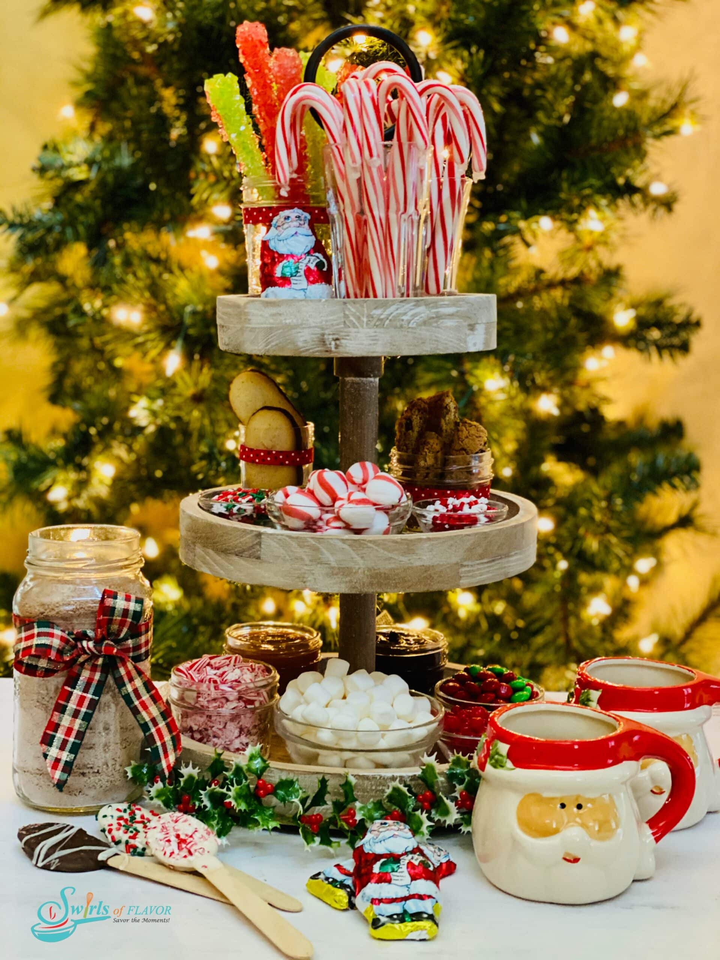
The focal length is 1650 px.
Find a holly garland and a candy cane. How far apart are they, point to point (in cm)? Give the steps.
Holly garland: at (302, 807), depth: about 97.8 cm
Candy cane: at (402, 179), depth: about 100.9 cm
Difference in the image plane: about 38.2 cm
Depth difference = 100.9 - 97.8 = 3.1 cm
Total distance = sqrt(difference in the image plane^2 + depth difference^2) = sqrt(38.2^2 + 3.1^2) = 38.3 cm
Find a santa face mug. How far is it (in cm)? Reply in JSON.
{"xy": [570, 803], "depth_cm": 89.1}
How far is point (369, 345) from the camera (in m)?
0.996
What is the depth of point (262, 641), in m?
1.156
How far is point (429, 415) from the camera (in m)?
1.123
